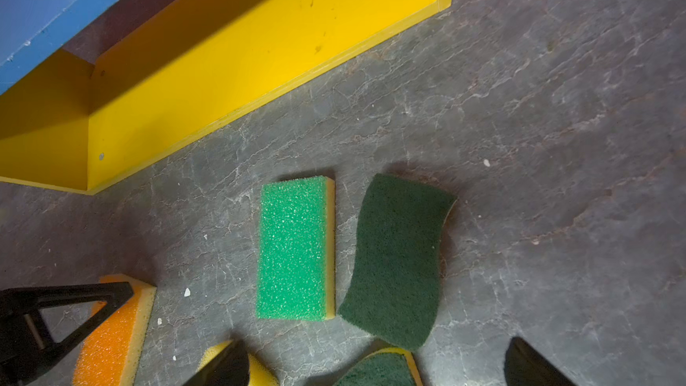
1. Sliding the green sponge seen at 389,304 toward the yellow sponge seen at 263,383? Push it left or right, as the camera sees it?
Left
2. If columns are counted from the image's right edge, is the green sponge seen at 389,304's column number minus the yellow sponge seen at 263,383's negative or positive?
Negative
